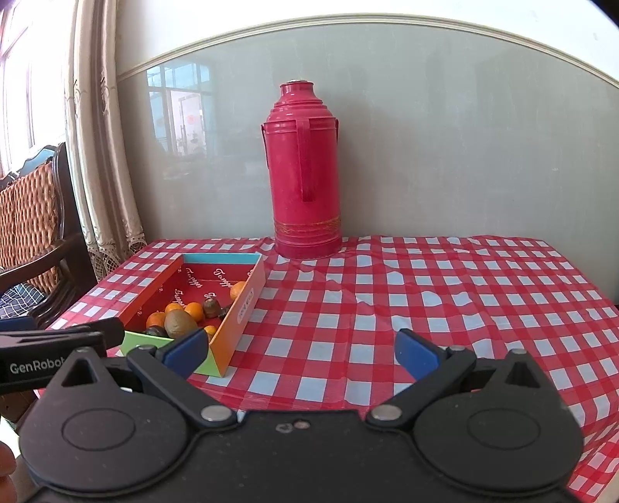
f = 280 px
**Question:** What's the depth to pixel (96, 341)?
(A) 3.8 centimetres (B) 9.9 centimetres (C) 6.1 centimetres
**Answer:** B

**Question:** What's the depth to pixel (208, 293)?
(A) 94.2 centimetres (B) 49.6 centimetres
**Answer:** B

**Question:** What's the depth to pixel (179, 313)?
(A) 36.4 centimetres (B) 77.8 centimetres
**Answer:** A

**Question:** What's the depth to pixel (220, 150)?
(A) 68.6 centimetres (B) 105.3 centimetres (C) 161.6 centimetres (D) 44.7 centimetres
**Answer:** A

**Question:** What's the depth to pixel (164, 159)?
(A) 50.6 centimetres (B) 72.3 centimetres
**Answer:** B

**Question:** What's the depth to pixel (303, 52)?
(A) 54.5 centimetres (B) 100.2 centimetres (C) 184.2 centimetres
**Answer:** A

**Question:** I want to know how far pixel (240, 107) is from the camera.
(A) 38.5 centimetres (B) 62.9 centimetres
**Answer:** B

